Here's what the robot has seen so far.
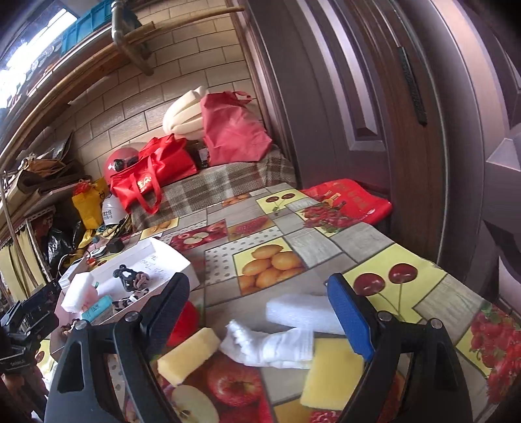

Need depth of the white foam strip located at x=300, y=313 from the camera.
0.176 m.
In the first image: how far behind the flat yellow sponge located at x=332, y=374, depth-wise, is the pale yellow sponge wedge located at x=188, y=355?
0.025 m.
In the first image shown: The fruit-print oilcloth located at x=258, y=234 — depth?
0.414 m.
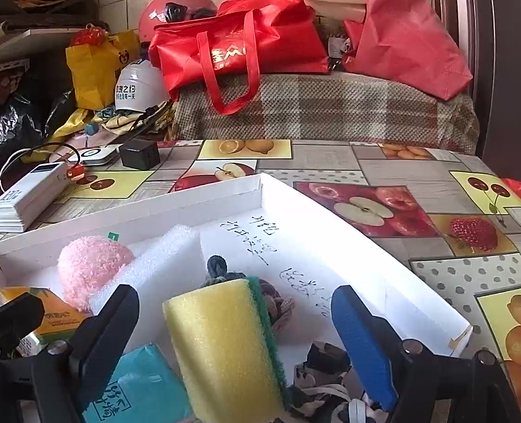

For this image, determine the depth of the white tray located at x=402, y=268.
0.174 m.
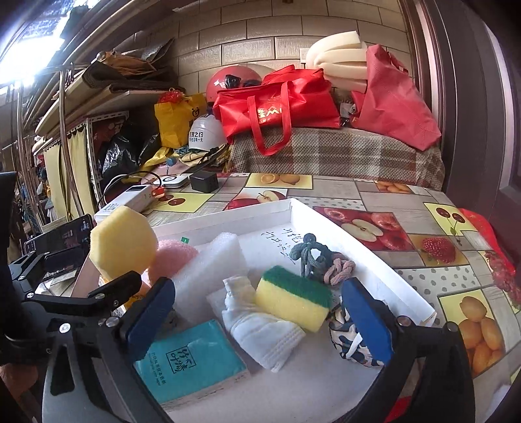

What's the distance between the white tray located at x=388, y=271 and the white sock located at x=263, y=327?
0.118 m.
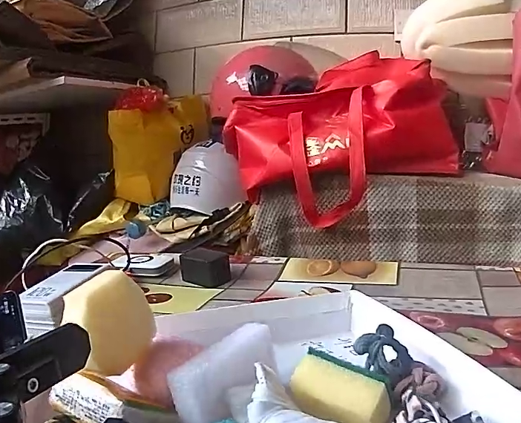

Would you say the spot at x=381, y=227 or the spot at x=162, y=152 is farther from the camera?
The spot at x=162, y=152.
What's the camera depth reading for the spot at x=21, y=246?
1.034 m.
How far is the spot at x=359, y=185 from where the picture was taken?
0.698 m.
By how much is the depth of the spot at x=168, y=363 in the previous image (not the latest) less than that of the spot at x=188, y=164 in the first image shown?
0.690 m.
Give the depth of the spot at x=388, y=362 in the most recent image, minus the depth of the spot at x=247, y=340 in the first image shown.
0.142 m.
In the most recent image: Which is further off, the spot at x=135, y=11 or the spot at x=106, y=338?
The spot at x=135, y=11.
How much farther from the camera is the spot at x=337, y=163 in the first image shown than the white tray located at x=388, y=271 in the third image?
0.650 m.
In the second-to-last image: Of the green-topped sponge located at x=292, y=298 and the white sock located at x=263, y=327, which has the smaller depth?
The white sock.
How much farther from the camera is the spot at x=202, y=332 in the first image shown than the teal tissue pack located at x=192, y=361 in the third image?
0.042 m.
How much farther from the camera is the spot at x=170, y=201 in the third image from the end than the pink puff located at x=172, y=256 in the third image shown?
0.085 m.
